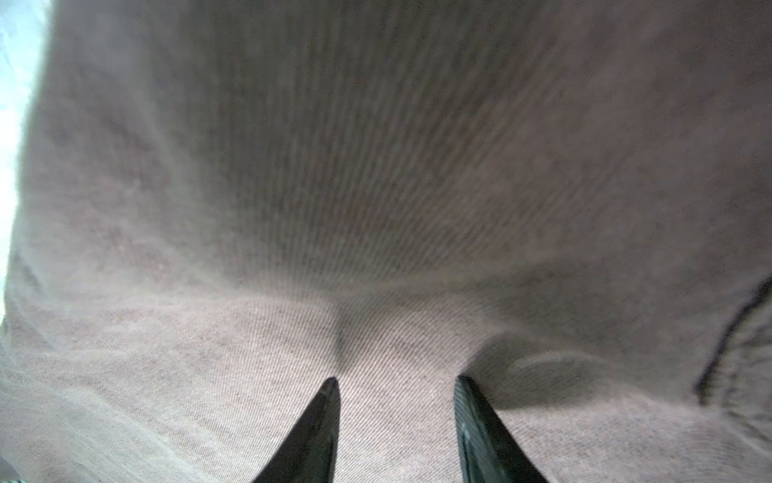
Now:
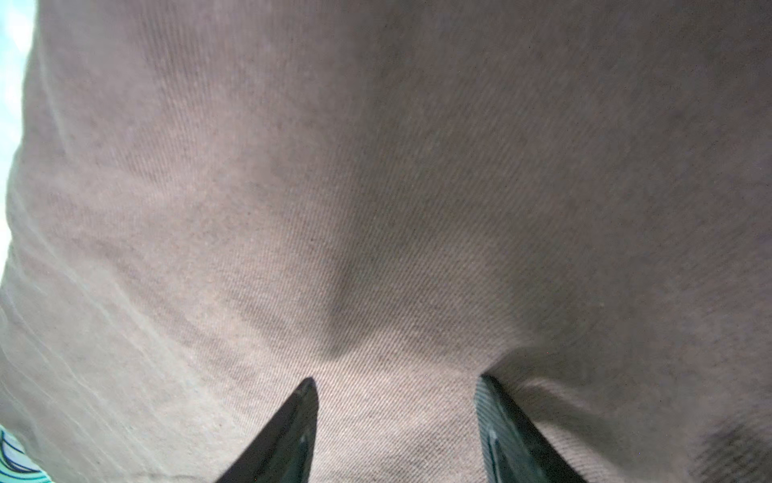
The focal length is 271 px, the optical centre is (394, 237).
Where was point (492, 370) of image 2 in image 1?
moved
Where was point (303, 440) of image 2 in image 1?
on the gripper
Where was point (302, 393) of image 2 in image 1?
on the gripper
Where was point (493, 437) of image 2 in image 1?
on the gripper
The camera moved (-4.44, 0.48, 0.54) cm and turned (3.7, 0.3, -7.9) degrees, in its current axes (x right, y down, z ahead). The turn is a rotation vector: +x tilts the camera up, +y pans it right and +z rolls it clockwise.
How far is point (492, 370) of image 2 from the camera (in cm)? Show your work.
In image 1: it moved, so can't triangulate
Estimated depth ≈ 9.1 cm
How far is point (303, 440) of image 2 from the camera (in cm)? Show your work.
In image 1: it moves with the camera, so can't triangulate
Estimated depth ≈ 7.8 cm
